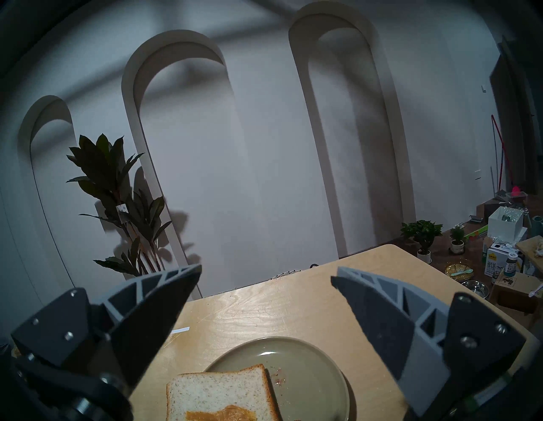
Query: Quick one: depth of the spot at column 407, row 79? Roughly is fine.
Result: Approx. 1.5 metres.
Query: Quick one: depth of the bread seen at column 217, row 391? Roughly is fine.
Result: Approx. 0.2 metres.
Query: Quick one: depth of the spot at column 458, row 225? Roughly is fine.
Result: Approx. 1.8 metres.
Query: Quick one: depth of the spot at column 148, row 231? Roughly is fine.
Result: Approx. 1.5 metres.
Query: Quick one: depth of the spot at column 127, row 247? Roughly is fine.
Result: Approx. 1.5 metres.
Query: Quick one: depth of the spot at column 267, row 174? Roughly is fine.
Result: Approx. 1.6 metres.
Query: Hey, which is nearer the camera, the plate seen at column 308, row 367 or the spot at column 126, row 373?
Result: The spot at column 126, row 373.
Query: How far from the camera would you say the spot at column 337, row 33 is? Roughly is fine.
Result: Approx. 1.6 metres.
